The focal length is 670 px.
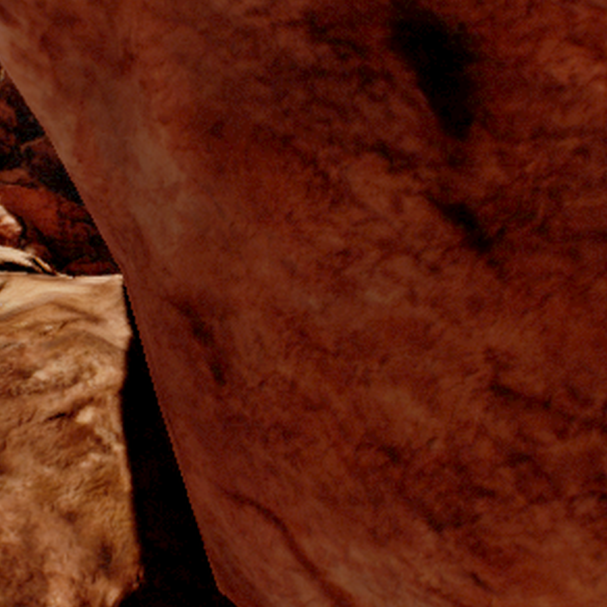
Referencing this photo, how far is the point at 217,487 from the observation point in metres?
4.32

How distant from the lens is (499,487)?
3.16 meters

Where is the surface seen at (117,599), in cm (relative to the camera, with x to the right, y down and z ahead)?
(-168, 266, 575)

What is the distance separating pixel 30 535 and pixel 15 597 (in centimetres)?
79

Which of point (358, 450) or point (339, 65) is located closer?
point (339, 65)

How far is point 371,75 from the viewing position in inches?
122

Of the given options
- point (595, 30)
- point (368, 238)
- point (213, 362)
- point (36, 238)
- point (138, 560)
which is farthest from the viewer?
point (36, 238)

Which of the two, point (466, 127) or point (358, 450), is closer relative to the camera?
point (466, 127)

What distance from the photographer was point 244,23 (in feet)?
10.5

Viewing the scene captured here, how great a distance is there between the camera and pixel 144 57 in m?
3.57

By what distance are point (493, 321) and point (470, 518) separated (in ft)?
3.18

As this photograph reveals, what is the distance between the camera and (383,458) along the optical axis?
11.4ft

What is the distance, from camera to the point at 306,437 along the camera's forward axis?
12.3ft

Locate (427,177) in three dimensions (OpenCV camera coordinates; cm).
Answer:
(55, -57, 312)

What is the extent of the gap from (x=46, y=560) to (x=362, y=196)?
443cm

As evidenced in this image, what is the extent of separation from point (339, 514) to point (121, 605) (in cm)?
314

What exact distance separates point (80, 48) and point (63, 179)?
20.7 m

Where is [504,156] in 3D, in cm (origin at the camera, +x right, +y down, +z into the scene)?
(84, -62, 294)

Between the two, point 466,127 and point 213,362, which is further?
point 213,362

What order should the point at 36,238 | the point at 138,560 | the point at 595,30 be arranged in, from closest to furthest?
the point at 595,30 → the point at 138,560 → the point at 36,238

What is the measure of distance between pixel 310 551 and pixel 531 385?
1.69 m

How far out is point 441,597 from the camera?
342cm

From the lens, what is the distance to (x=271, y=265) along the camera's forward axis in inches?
143
